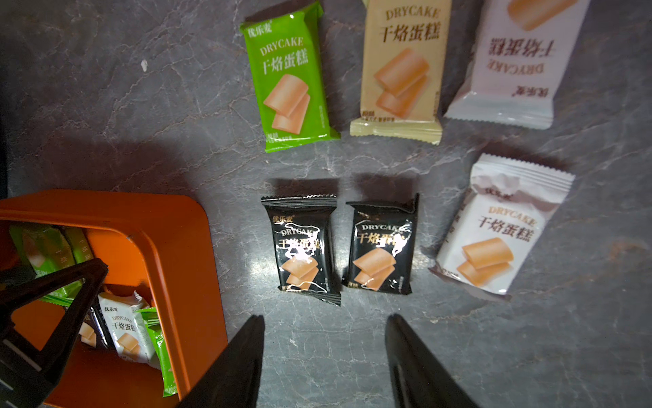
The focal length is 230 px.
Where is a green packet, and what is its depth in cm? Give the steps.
Position in the image: (282, 40)
Endpoints: (254, 85), (321, 71)
Apparent span = sqrt((321 - 254)^2 + (85 - 71)^2) = 68 px
True span ≈ 4.3 cm
Depth = focal length * true span / apparent span = 230 * 4.3 / 68 = 14.5 cm
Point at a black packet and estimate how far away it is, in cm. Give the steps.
Position in the image: (383, 234)
Endpoints: (375, 290), (382, 201)
Apparent span = sqrt((382 - 375)^2 + (290 - 201)^2) = 89 px
True span ≈ 6.4 cm
Depth = focal length * true span / apparent span = 230 * 6.4 / 89 = 16.5 cm
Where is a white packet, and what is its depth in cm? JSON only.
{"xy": [517, 193], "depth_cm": 13.9}
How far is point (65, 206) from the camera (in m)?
0.18
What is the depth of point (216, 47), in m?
0.16
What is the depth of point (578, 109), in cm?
13.1
